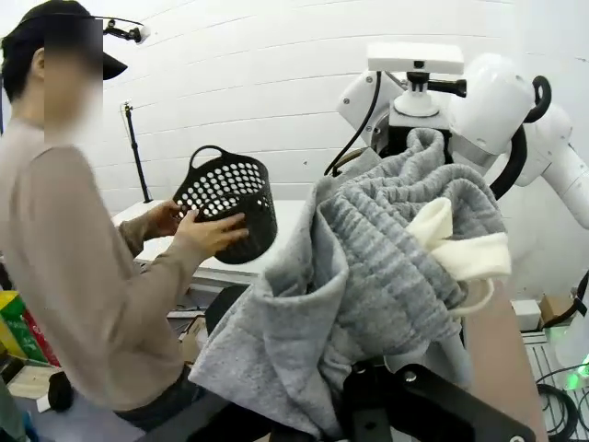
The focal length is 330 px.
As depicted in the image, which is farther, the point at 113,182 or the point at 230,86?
the point at 113,182

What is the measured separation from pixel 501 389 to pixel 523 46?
5.449 feet

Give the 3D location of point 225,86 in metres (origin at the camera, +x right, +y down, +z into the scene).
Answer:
(-0.376, -0.770, 1.711)

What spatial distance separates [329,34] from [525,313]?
1749 mm

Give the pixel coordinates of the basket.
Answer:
(227, 206)

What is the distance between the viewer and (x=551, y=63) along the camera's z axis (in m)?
1.225

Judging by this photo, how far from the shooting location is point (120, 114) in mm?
1929

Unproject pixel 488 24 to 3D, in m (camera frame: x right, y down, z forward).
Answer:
(0.999, -1.026, 1.268)

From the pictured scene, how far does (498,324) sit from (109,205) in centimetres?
252.4

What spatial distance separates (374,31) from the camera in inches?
56.74

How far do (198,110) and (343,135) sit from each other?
0.844 metres

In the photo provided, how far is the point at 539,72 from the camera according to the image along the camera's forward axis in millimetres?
1271

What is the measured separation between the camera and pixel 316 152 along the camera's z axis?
68.35 inches

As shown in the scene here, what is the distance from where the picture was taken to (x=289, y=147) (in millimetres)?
1761

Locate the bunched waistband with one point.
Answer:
(386, 249)

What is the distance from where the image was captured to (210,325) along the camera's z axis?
126.7 cm

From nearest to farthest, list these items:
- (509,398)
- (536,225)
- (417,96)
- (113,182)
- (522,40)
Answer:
(417,96) < (509,398) < (522,40) < (536,225) < (113,182)

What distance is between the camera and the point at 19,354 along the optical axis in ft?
5.669

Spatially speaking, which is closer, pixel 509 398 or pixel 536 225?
pixel 509 398
